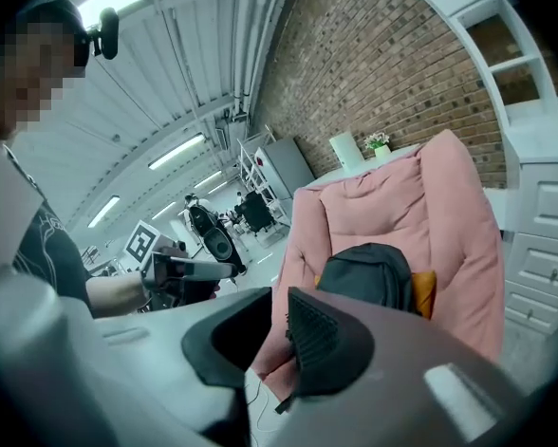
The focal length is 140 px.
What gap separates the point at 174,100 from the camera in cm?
137.1

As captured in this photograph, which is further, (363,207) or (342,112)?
(342,112)

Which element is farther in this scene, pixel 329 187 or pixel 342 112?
pixel 342 112

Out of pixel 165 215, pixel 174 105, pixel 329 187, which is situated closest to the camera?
pixel 329 187

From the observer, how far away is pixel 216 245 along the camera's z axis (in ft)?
6.455

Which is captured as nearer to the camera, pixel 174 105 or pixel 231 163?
pixel 174 105

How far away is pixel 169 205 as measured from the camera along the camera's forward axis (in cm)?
357.7

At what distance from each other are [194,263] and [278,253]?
7.064 feet

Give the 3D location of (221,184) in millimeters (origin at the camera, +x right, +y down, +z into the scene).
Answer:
(-1673, -1126, 3886)

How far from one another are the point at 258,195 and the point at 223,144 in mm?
1954

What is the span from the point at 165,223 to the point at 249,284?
12.653ft

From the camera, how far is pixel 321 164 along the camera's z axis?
1.848 metres

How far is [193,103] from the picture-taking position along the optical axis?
5.401 ft

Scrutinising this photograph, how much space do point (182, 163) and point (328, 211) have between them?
4.241m

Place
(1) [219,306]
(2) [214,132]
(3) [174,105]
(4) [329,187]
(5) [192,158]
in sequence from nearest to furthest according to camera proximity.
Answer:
1. (1) [219,306]
2. (4) [329,187]
3. (3) [174,105]
4. (2) [214,132]
5. (5) [192,158]

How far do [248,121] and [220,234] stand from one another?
2.528 m

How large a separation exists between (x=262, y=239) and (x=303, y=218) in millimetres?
2752

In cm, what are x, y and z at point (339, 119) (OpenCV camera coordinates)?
(60.2, -102.5, 115.0)

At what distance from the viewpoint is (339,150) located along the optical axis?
3.519 feet

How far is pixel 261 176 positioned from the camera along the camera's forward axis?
244.4 cm

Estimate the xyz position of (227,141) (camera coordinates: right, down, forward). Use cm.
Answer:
(-134.4, -211.3, 324.9)

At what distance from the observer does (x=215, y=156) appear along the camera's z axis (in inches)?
141.12

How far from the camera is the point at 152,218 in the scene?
12.063 ft
